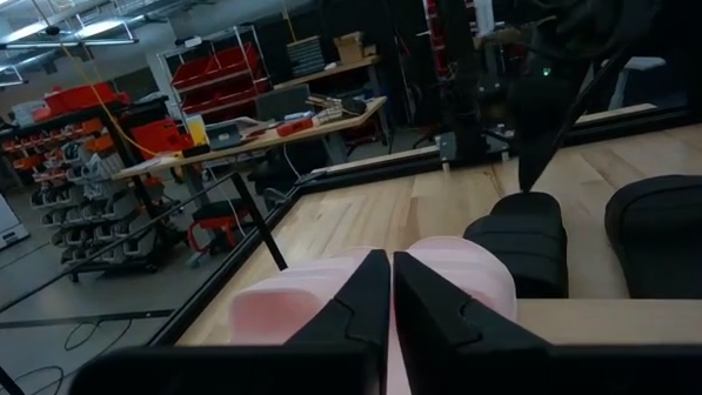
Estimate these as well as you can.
i need the depth for the spot at pixel x=634, y=134
In cm, please. No need to be exact. Don't use digits. -> sixty-nine centimetres
Could you tell me how far apart the spot at pixel x=271, y=32 and the spot at pixel x=476, y=302 really are (cm)? No need to be exact. Don't use digits. -> five hundred fifty-three centimetres
Depth of the spot at pixel x=267, y=33 from the viewer (cm)? No need to be exact. Don't use digits. -> five hundred five centimetres
Need to know if the spot at pixel x=476, y=302 is further from the camera than the spot at pixel x=47, y=386. -> no
For my depth test, please say which of the spot at pixel x=271, y=32 and the spot at pixel x=81, y=162 is the farther object. -> the spot at pixel x=271, y=32
